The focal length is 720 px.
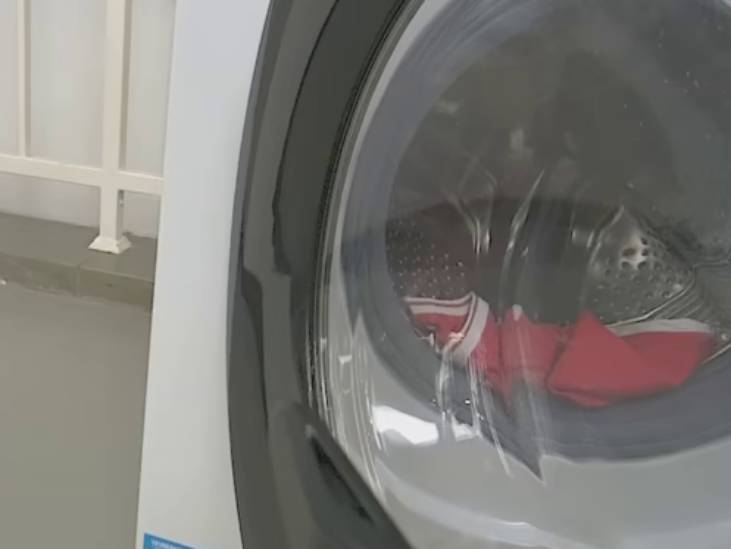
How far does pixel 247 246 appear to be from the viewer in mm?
466

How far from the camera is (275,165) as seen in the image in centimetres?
44.5

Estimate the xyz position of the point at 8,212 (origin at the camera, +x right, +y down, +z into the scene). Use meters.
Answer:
(-0.675, -0.124, 1.289)

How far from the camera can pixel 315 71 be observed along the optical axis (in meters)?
0.404

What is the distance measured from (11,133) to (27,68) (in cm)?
12.4

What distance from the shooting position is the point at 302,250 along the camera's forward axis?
1.516 ft

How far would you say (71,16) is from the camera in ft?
3.553

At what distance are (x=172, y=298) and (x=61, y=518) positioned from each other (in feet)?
1.323

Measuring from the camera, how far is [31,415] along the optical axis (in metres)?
0.904

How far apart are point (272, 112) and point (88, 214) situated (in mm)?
956

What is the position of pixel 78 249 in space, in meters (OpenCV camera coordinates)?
(-0.502, -0.048, 1.227)

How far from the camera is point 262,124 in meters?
0.438

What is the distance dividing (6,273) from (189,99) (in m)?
0.926

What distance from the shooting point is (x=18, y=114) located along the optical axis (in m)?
1.126

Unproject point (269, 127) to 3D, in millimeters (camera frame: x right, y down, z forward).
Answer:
(-56, -87, 435)

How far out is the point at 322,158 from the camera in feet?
1.450

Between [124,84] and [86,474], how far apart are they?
2.020 feet
